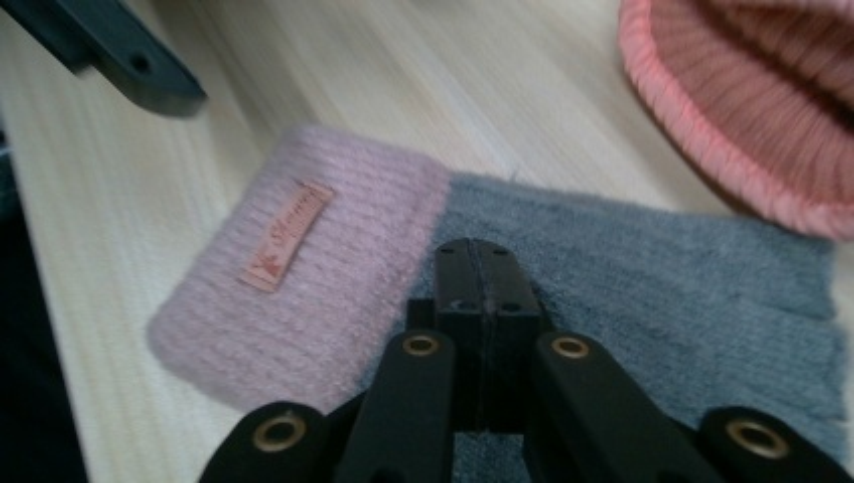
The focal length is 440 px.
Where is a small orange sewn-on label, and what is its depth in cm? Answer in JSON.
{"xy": [289, 226], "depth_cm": 13.5}
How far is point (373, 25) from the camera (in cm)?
16.4
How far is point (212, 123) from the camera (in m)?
0.153
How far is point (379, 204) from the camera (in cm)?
13.5
